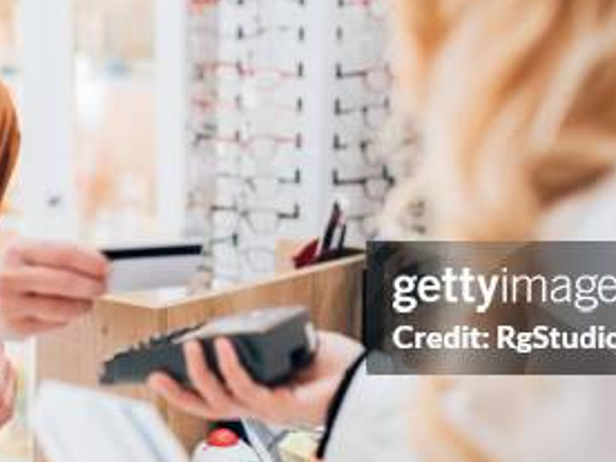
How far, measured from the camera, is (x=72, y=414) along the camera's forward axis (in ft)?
2.72

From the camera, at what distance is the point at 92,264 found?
3.67ft

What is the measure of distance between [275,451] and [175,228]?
61.1 inches

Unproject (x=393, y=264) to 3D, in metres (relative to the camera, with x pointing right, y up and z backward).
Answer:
(0.10, -0.04, -1.37)

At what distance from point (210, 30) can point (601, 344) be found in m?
2.53

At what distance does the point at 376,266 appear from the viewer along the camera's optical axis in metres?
1.74

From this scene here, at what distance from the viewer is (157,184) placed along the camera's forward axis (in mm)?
3240

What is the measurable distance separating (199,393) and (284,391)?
8cm

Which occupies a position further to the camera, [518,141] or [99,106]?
[99,106]

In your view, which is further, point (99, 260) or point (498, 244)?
point (99, 260)

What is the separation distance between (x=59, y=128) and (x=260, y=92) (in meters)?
0.73

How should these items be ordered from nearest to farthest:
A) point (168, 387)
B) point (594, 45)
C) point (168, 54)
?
point (594, 45) → point (168, 387) → point (168, 54)

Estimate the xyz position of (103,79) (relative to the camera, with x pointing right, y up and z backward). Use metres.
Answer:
(-0.58, 0.43, -3.32)

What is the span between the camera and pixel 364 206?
114 inches

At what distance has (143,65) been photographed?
10.6ft

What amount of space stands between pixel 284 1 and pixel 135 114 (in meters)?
0.71

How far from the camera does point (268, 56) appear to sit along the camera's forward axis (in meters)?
2.82

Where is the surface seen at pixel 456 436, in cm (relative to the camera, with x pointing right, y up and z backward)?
(8, -11, -66)

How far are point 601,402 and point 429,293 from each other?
0.32m

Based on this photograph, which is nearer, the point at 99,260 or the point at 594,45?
the point at 594,45

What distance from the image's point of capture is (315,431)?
164cm

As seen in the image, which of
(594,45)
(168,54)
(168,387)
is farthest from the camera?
(168,54)

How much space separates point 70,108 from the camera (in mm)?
3312
